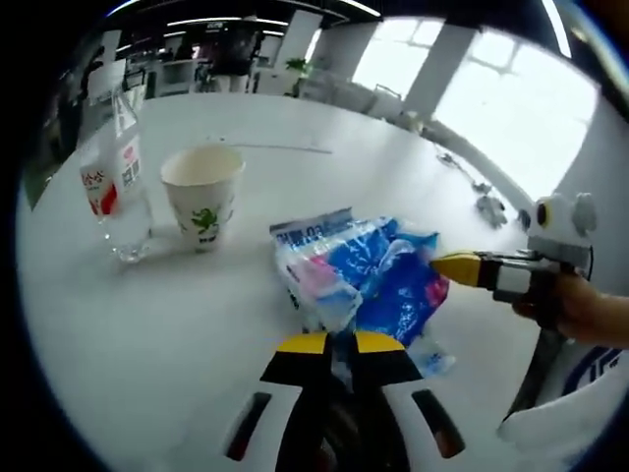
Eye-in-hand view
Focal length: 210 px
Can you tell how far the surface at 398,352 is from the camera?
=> roughly 8.6 centimetres
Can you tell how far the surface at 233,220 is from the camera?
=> roughly 21.2 centimetres
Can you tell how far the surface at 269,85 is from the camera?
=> roughly 212.4 centimetres
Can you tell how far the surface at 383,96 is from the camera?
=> roughly 171.9 centimetres
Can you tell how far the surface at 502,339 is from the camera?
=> roughly 22.5 centimetres
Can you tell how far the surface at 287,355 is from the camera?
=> roughly 8.6 centimetres
